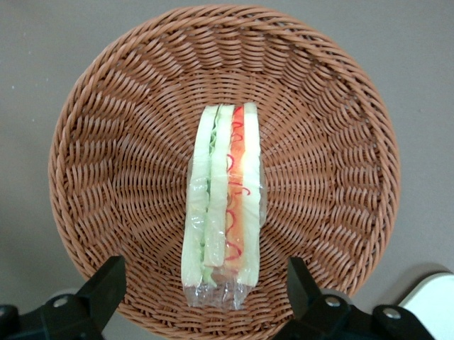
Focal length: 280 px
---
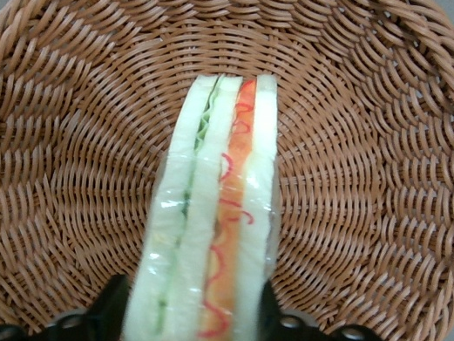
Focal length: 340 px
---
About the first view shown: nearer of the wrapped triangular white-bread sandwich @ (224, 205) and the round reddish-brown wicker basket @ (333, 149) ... The wrapped triangular white-bread sandwich.
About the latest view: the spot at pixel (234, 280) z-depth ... 12.9 centimeters.
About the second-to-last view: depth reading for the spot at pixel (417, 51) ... 26.0 centimeters.
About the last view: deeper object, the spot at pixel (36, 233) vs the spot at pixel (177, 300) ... The spot at pixel (36, 233).
